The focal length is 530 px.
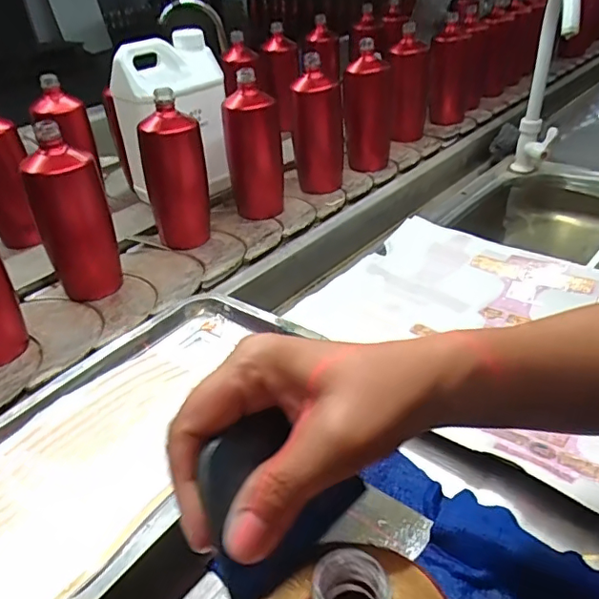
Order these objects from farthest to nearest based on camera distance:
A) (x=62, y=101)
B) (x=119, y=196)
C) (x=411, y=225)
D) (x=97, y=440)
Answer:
1. (x=119, y=196)
2. (x=62, y=101)
3. (x=411, y=225)
4. (x=97, y=440)

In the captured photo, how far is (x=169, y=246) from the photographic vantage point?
777 mm

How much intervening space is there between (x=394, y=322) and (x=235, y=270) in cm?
21.4

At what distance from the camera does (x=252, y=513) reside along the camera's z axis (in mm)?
194

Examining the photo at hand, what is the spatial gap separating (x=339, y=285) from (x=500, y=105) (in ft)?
2.805

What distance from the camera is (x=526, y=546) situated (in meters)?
0.336

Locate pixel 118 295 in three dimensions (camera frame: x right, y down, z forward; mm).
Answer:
(-229, -5, 674)

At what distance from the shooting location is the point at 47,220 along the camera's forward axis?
0.624m

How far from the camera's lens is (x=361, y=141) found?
38.20 inches

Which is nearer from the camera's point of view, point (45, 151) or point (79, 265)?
point (45, 151)

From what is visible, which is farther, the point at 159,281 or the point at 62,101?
the point at 62,101

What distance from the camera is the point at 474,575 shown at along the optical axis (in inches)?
13.10

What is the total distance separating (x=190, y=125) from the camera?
2.293ft

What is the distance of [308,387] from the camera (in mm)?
208

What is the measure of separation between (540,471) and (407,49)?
89.3cm

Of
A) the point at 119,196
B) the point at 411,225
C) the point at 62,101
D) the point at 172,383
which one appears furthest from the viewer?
the point at 119,196

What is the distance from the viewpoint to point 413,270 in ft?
2.271

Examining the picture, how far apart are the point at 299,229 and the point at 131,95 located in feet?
0.988

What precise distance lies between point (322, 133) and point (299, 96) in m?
0.068

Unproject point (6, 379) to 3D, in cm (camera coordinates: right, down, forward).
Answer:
(-30.4, 8.3, 55.1)

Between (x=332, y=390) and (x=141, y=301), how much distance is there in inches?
19.62

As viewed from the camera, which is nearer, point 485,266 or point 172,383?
point 172,383

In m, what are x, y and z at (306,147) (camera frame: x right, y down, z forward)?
(0.012, -0.254, 0.888)
